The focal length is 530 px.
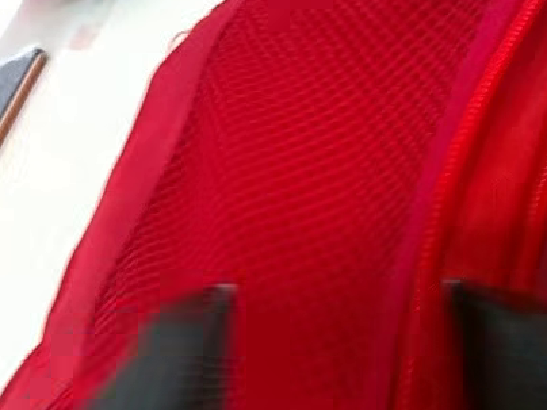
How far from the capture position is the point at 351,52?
14.5 cm

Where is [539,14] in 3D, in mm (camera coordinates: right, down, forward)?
(54, -39, 108)

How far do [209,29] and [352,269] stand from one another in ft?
0.39

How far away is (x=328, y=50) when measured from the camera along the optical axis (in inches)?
5.97

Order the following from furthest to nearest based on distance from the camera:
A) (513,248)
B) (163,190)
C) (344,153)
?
(163,190) > (344,153) > (513,248)

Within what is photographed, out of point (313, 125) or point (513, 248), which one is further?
point (313, 125)

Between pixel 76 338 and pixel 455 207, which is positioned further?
pixel 76 338

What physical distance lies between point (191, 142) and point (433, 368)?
105 millimetres

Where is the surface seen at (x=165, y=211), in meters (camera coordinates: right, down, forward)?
(-0.031, 0.002, 0.154)

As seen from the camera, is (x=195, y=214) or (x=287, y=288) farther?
(x=195, y=214)

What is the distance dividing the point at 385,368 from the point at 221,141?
91 mm

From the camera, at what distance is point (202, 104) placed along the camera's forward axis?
0.17 m

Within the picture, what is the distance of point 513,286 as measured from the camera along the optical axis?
0.300 ft

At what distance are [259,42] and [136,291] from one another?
0.09 metres

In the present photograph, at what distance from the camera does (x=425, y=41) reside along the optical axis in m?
0.13

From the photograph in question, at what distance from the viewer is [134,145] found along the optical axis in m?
0.19

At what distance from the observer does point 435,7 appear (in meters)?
0.13

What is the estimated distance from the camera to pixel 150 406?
2.41 inches

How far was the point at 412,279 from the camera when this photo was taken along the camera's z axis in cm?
9.2

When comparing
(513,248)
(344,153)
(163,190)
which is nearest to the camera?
(513,248)

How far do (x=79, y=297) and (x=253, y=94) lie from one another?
0.08 meters

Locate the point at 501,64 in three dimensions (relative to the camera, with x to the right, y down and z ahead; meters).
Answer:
(0.045, -0.028, 0.105)

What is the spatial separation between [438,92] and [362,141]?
20 mm
